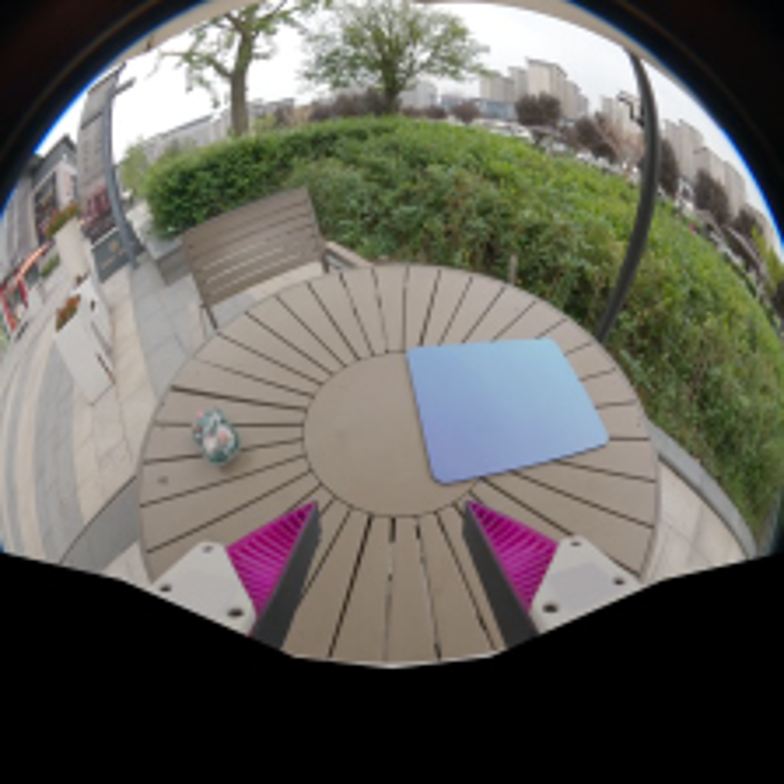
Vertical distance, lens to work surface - 32.9 cm
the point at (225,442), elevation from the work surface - 2.3 cm
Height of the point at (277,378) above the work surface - 0.0 cm
